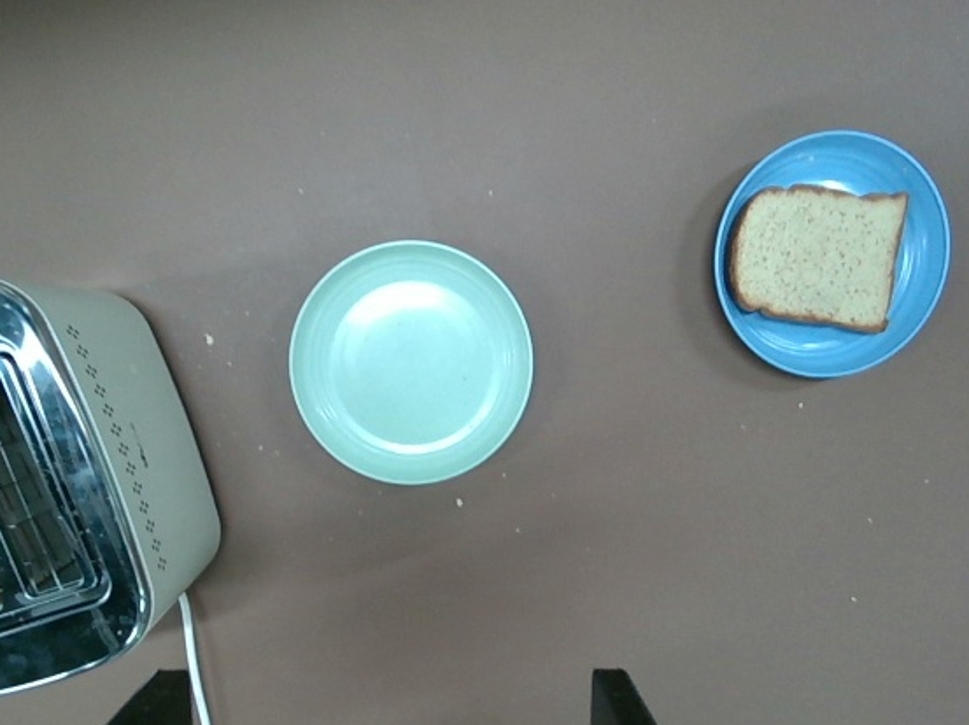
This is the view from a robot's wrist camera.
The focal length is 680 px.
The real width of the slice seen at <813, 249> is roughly 0.14 meters.
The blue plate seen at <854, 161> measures 0.19 meters across.
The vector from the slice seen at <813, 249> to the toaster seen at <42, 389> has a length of 0.57 meters.
